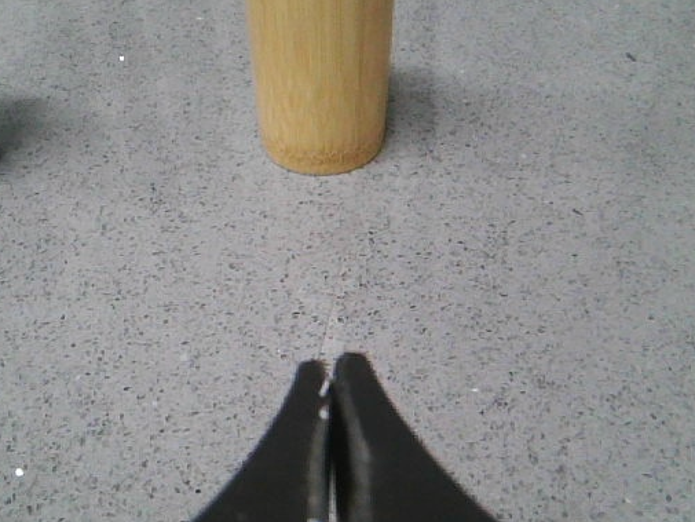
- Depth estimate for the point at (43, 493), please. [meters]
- 0.273 m
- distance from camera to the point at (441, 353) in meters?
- 0.321 m
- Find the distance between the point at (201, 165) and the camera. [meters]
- 0.402 m
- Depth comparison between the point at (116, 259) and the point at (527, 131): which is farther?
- the point at (527, 131)
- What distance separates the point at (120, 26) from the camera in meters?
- 0.504 m
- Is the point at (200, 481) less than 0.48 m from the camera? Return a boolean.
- true
